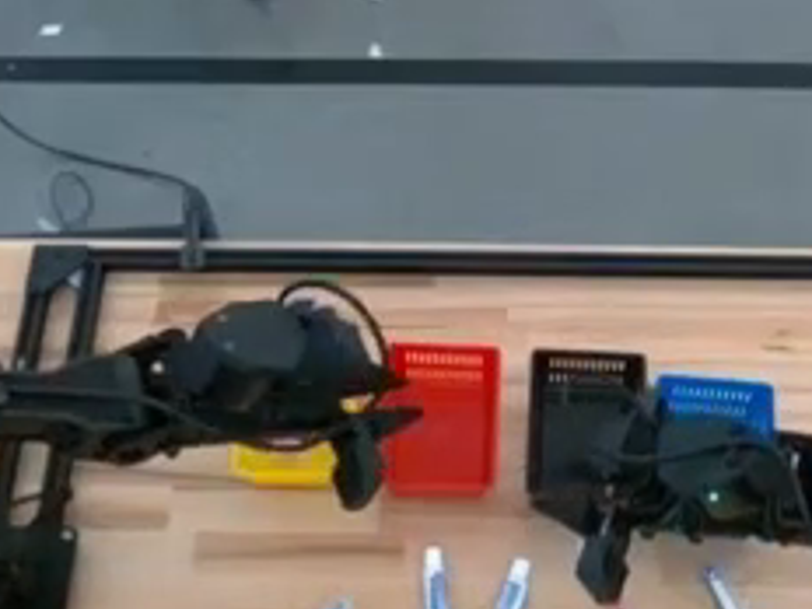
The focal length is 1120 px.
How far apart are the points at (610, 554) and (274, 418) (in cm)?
27.8
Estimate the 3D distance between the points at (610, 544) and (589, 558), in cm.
2.1
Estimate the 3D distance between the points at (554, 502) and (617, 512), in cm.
6.1
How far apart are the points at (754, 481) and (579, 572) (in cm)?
15.5
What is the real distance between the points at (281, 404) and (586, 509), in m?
0.253
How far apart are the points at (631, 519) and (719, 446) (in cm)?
13.7
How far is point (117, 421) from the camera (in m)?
0.774
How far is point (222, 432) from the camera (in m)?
0.834
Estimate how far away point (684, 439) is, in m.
0.797
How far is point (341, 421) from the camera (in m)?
0.892
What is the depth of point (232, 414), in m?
0.830
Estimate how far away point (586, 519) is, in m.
0.891
